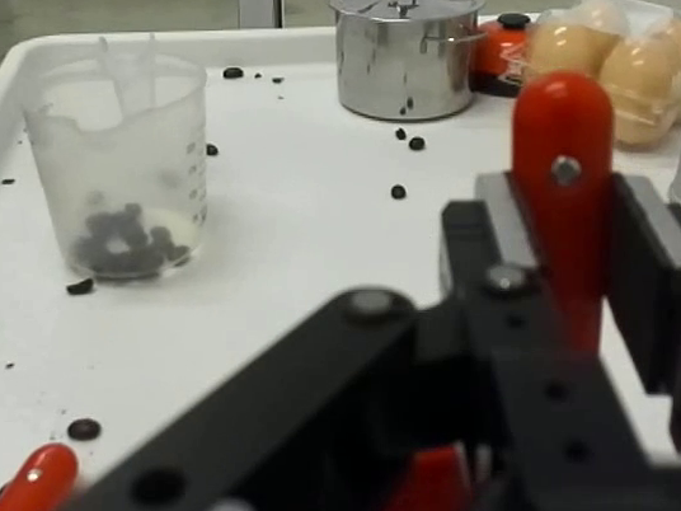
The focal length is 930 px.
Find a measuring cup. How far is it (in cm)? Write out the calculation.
Position in the image: (109, 163)
Edge pixels: (33, 158), (206, 158)
Span in pixels = 206 - 33 = 173 px
True span ≈ 7.1 cm
Depth = focal length × true span / span in pixels = 930 × 7.1 / 173 = 38.2 cm
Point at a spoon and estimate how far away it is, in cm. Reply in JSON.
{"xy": [562, 126], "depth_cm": 16.3}
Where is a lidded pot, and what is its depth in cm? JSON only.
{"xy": [405, 62], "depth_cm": 55.1}
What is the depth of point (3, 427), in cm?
33.1
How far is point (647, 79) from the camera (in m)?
0.512
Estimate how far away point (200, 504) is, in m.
0.087
